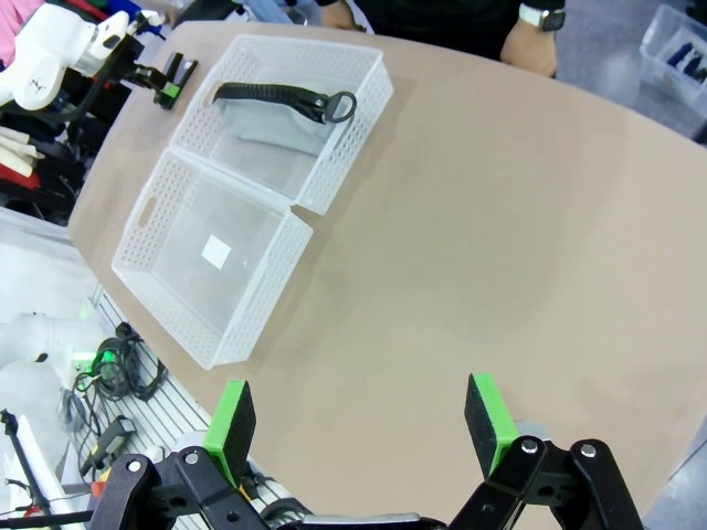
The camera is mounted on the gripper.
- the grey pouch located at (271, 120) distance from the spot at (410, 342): 35 centimetres
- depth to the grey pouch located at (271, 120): 52 centimetres
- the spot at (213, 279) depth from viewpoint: 56 centimetres
